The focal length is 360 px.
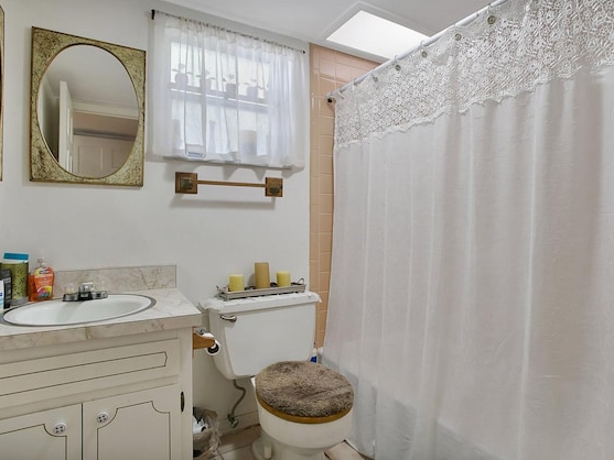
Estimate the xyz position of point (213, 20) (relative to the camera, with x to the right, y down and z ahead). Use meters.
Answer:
(-0.47, -1.05, 1.81)

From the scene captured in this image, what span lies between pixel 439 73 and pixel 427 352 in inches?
43.2

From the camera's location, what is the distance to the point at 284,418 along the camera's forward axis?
1.29 m

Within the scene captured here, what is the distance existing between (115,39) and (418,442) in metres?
2.13

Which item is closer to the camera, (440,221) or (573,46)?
(573,46)

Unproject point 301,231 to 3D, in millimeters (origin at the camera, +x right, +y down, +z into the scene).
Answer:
(-30, 9, 2054)

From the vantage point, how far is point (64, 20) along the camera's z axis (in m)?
1.52

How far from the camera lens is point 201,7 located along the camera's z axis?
5.69 ft

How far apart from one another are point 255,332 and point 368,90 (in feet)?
4.32

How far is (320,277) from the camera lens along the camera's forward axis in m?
2.12

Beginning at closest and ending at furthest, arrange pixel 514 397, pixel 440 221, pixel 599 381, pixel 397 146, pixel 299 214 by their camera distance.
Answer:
pixel 599 381 < pixel 514 397 < pixel 440 221 < pixel 397 146 < pixel 299 214

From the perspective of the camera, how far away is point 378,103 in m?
1.74

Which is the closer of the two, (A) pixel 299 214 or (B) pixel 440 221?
(B) pixel 440 221

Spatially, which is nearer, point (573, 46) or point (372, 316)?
point (573, 46)

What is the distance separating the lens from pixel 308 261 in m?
2.08

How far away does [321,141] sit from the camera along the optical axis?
6.89ft

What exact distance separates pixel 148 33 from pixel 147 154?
0.56 m

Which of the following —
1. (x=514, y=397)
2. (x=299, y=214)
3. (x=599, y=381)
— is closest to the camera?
(x=599, y=381)

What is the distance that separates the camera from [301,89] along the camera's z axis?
1.99 metres

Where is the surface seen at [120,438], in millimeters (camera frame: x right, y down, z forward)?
(-589, 661, 1153)

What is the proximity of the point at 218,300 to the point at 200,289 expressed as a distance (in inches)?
5.3

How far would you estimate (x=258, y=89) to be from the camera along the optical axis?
1878 millimetres

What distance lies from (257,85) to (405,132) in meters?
0.82
